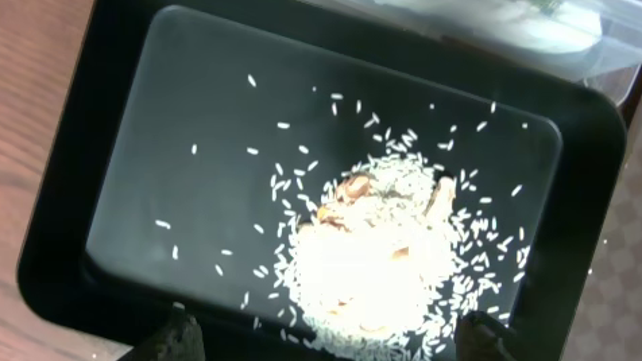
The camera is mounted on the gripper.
Is the black tray at (68, 209) still farther away than 30cm along the line the tool tip is pointing? No.
Which direction and how far sideways to align the fingertips with the black tray at (68, 209) in centimetres? 13.6cm to the left.
